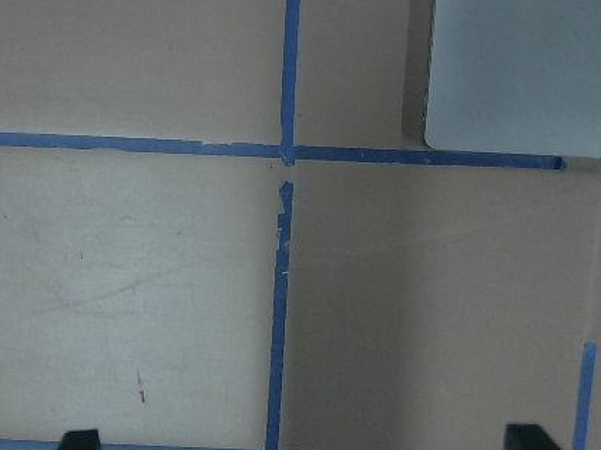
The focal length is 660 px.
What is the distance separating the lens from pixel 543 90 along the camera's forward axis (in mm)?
482

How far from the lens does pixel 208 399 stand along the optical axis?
0.51 meters

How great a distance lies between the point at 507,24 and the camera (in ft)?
1.55

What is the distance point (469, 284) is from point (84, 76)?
0.32 meters

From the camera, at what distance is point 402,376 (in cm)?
51.9

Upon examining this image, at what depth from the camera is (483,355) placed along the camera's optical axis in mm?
521

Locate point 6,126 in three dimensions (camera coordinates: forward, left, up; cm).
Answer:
(46.3, 21.4, 7.2)

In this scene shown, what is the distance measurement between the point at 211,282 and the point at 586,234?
28.3cm

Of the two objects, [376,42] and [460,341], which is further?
[460,341]

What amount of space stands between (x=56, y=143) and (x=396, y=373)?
0.31 meters

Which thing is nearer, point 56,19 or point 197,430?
point 56,19

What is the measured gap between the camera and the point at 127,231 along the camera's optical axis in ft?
1.58

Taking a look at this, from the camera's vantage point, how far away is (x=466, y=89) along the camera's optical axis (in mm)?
478

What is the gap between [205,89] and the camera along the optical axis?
0.47 metres

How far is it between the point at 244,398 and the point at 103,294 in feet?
0.44

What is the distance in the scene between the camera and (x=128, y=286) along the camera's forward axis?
1.607ft

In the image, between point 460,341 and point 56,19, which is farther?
point 460,341

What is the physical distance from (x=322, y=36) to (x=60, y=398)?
0.34 metres

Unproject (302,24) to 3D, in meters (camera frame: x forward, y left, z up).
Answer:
(0.468, -0.002, 0.143)

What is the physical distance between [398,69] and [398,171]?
0.07 m

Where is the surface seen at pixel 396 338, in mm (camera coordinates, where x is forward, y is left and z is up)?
(513, -73, -86)
